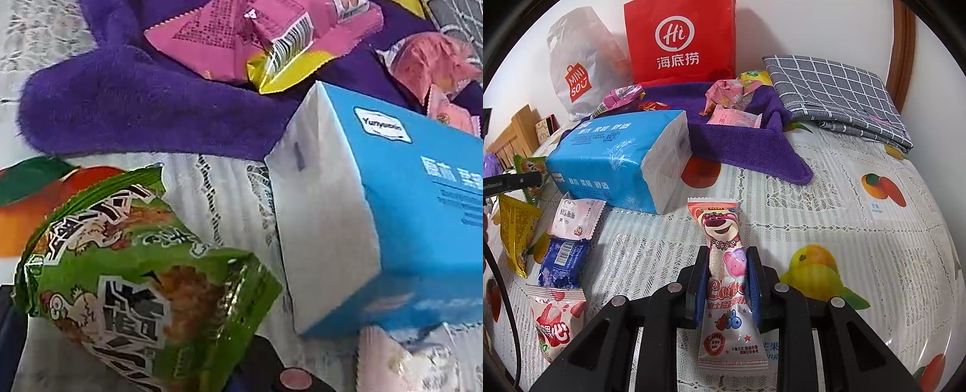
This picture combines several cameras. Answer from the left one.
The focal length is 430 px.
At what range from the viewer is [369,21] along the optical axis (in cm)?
22.5

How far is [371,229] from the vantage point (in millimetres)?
139

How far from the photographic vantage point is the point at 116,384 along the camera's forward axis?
12.7cm

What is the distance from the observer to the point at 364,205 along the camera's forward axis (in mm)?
143

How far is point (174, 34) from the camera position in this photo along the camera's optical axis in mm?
227

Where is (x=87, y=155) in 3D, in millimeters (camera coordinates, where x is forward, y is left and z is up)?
(172, 64, 17)

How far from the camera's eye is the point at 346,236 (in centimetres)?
15.0

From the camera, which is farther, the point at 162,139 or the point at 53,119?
the point at 162,139

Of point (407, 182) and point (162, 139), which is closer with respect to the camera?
point (407, 182)

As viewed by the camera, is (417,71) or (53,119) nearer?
(53,119)

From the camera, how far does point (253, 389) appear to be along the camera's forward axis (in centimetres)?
7.9

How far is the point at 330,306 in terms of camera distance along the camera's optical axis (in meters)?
0.152

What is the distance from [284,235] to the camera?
0.188 metres

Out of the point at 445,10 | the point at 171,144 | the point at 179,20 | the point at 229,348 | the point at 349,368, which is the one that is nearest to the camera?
the point at 229,348

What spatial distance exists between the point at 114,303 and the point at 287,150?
0.421 feet

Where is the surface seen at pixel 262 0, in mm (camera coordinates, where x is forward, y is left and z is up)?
(197, -15, 94)

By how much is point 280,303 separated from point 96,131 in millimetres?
103

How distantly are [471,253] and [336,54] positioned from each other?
0.110 metres

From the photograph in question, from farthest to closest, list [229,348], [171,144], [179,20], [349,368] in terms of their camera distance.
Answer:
[179,20], [171,144], [349,368], [229,348]

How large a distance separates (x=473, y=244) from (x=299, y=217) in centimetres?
7.7

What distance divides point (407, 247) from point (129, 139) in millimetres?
118

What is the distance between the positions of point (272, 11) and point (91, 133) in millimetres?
104

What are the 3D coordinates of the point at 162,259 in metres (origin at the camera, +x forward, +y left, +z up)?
(0.081, 0.015, -0.012)
